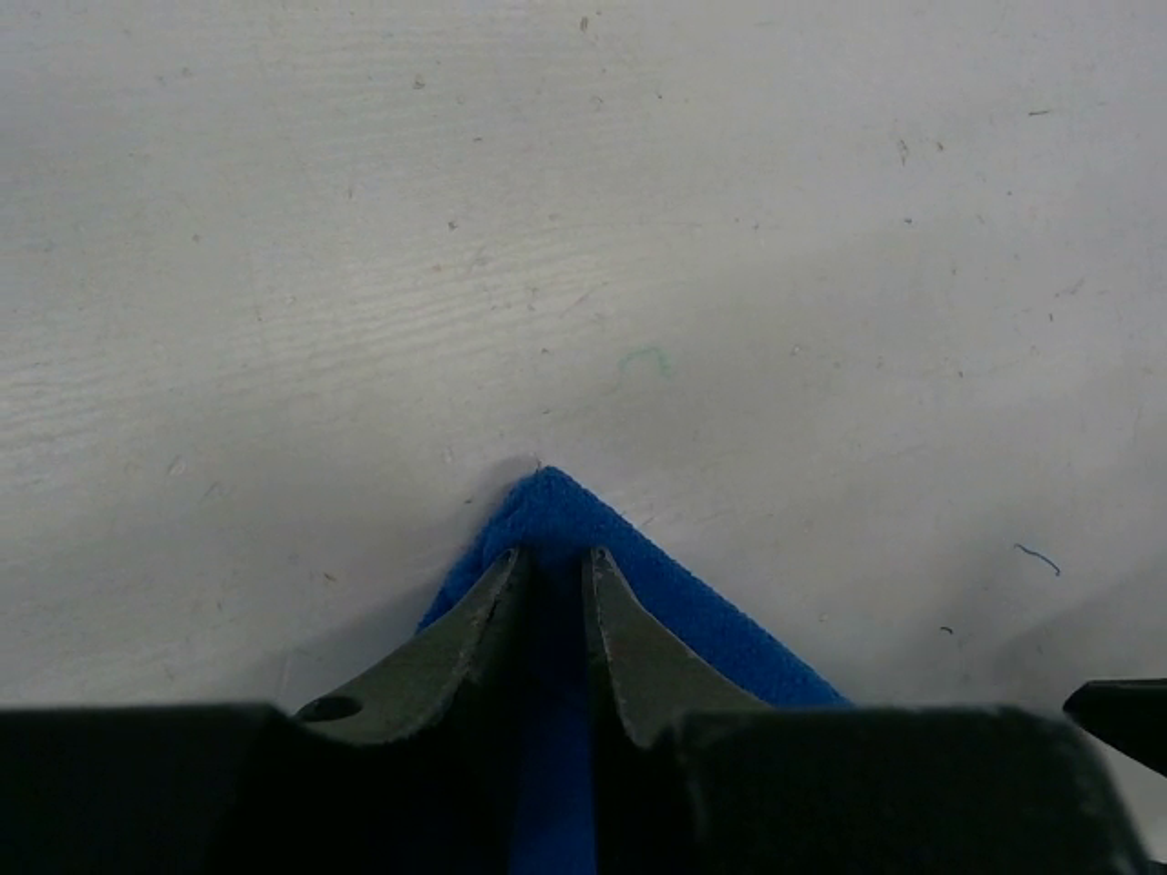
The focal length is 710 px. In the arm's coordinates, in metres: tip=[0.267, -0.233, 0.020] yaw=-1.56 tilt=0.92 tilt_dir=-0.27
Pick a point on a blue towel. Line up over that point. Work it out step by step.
Blue towel: at (549, 514)
Going straight down, the gripper lands at: (547, 557)
Error right in the image ~ 0.000 m
Error up in the image ~ 0.009 m
Image right, in the arm's axes = (cos(yaw), sin(yaw)) = (cos(-1.56), sin(-1.56)) = (0.011, -1.000)
Image up, in the arm's axes = (-sin(yaw), cos(yaw)) = (1.000, 0.011)
Move = error right * image right + error up * image up = 0.000 * (0.011, -1.000) + 0.009 * (1.000, 0.011) = (0.009, 0.000) m
Goal = tip + move = (0.267, -0.233) + (0.009, 0.000) = (0.276, -0.233) m
Length of the move = sqrt(0.009**2 + 0.000**2) = 0.009 m
Already lined up (within 0.02 m)? 0.009 < 0.02, so yes
